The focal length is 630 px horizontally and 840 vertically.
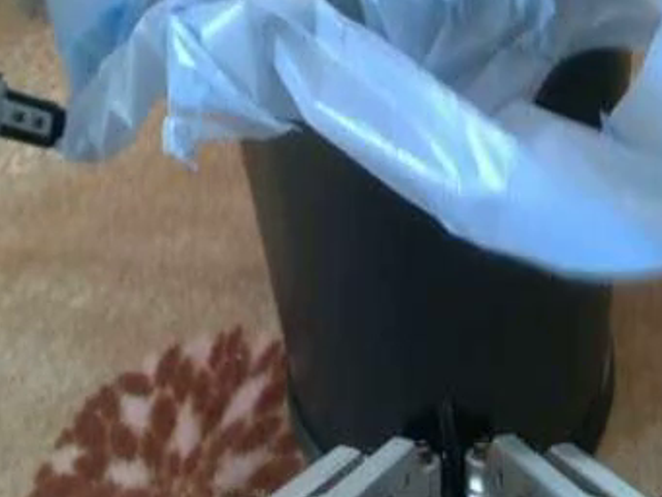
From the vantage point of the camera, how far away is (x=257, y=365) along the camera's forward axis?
467 millimetres

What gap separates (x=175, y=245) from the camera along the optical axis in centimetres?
57.8

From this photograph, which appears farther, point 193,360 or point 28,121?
point 193,360

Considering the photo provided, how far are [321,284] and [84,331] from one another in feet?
0.942

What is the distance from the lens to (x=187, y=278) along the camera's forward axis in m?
0.545

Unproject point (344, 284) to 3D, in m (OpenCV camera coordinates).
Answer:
(0.007, 0.013, 0.307)

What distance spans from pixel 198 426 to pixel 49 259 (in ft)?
0.790

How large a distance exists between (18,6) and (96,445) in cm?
77.8

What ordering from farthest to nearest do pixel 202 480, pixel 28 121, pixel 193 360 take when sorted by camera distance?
pixel 193 360 → pixel 202 480 → pixel 28 121

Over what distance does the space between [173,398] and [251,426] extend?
0.211 ft

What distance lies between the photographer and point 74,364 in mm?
506

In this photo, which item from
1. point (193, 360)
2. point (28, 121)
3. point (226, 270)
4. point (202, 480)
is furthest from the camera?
point (226, 270)

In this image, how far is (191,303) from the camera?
1.721 ft

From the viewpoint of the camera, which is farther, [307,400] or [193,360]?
[193,360]

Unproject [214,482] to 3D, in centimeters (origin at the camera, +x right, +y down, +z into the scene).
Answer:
(-7.2, 11.0, 41.4)

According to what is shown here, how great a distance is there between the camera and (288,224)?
0.313 m

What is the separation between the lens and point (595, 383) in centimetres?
35.6

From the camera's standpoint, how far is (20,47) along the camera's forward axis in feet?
3.042

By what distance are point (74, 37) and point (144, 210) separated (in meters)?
0.308

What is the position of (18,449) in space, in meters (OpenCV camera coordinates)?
(-0.212, 0.103, 0.463)

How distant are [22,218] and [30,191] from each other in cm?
3.7

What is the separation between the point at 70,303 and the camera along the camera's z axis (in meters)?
0.554

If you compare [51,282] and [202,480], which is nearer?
[202,480]
